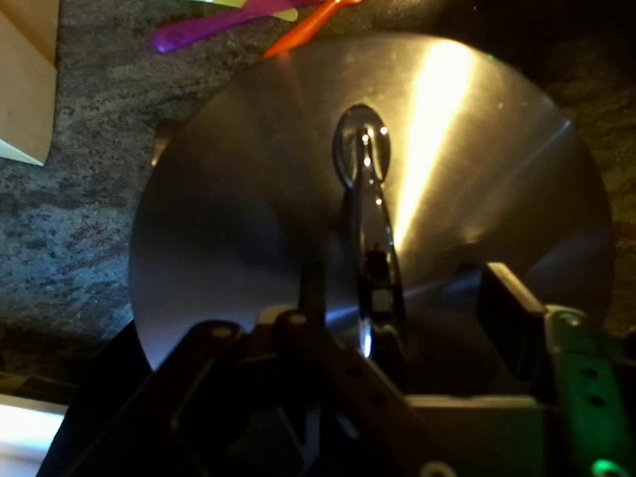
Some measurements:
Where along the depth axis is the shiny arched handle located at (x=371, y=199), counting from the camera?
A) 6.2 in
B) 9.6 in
A
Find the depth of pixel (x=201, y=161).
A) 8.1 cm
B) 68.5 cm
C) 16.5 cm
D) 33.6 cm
C
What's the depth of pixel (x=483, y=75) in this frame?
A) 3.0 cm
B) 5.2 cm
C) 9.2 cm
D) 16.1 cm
D
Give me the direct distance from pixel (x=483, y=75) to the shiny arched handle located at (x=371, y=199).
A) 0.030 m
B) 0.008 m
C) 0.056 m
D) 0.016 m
C
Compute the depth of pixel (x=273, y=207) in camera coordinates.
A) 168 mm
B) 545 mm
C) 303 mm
A
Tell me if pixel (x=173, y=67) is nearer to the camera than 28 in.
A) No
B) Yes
B
